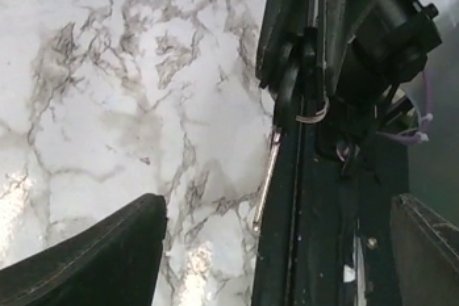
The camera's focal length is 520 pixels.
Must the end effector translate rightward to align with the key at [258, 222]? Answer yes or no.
no
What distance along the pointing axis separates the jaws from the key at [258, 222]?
15.0 centimetres
